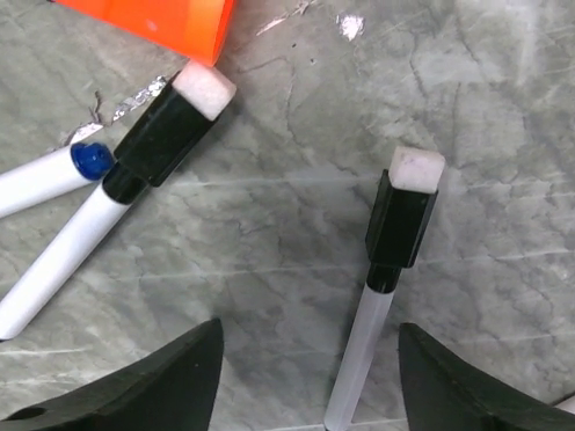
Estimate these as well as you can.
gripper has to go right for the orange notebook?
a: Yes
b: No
b
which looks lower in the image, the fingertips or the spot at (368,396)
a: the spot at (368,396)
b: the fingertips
a
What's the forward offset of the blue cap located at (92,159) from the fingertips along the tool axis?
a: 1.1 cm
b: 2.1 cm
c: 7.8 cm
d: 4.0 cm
a
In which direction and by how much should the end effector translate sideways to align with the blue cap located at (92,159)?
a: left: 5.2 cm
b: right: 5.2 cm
a
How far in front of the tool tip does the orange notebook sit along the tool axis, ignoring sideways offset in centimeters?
0.9 cm
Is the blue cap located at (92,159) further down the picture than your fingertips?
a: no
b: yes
a
